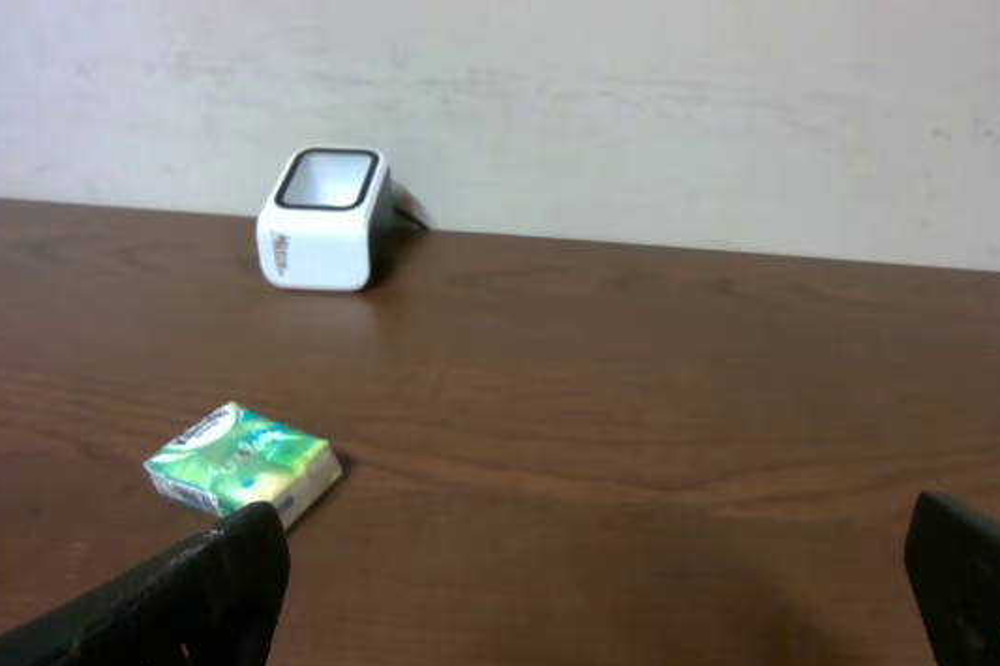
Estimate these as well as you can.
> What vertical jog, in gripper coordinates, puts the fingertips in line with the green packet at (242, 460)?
down: 0.103 m
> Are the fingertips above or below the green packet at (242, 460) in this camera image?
below
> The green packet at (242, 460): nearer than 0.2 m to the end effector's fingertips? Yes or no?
no
